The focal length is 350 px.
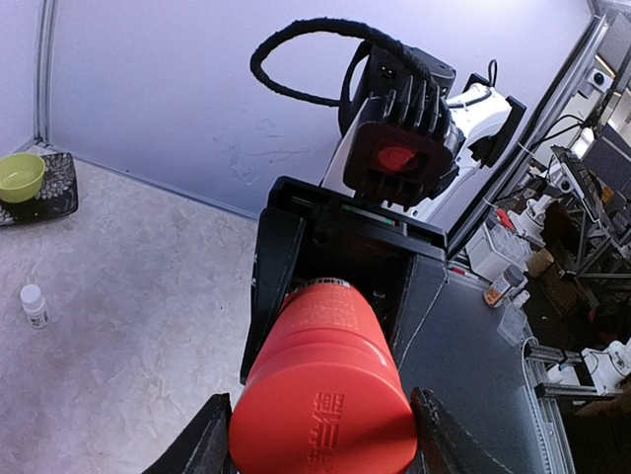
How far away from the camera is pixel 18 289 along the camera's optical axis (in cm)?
36.6

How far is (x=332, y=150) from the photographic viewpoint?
67.0 centimetres

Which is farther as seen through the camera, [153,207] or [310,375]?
[153,207]

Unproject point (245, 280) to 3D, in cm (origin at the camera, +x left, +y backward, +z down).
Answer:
(11.7, -56.6, 7.2)

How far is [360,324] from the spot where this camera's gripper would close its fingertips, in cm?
3.0

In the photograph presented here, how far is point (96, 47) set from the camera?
52.9 centimetres

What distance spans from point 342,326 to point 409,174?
62 millimetres

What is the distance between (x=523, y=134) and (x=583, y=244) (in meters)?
3.30

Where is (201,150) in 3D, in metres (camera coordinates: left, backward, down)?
(0.238, -0.679, -0.179)

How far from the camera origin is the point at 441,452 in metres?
0.07

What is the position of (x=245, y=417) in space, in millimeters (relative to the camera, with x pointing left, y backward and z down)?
(18, -78, 45)

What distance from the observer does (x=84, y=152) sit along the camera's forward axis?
2.222 ft

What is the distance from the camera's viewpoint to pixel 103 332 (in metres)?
0.39

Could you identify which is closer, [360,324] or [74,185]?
[360,324]

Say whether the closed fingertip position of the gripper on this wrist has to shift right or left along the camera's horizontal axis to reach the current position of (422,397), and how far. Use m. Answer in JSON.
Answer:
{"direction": "right", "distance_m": 0.028}

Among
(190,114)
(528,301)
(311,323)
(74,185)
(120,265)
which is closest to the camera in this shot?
(311,323)

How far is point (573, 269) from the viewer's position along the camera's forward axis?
9.112ft

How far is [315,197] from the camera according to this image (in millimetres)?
183

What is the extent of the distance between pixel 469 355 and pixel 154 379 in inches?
22.48

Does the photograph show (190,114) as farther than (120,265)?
Yes

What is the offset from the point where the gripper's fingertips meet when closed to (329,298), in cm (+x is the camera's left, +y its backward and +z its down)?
(-0.4, -3.6, -2.8)

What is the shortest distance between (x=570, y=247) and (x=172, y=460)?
4.14m

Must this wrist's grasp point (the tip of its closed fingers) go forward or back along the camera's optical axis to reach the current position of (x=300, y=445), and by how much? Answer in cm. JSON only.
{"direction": "back", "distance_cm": 1.7}

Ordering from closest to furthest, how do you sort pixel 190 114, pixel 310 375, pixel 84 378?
1. pixel 310 375
2. pixel 84 378
3. pixel 190 114

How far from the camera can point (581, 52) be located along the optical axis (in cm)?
46.9

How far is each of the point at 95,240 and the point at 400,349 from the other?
1.740 feet

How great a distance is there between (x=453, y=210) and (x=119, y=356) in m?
0.70
